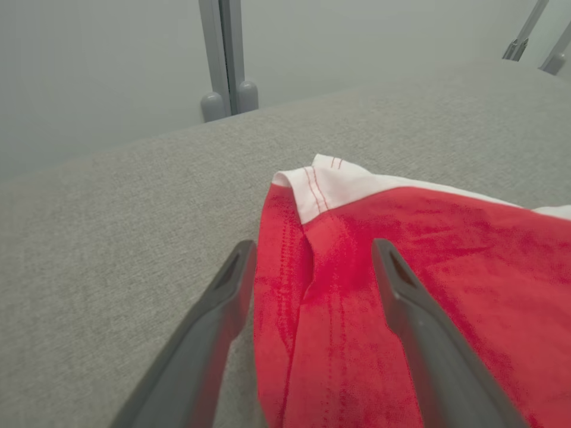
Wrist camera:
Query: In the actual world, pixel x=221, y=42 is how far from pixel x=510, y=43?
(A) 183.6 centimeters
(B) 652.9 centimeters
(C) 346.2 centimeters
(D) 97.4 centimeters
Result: D
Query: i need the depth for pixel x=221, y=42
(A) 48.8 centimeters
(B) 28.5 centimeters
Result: A
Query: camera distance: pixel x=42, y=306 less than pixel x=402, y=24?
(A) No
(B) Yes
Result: B
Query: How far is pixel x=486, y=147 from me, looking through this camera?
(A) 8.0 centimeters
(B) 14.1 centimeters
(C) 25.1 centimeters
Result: C
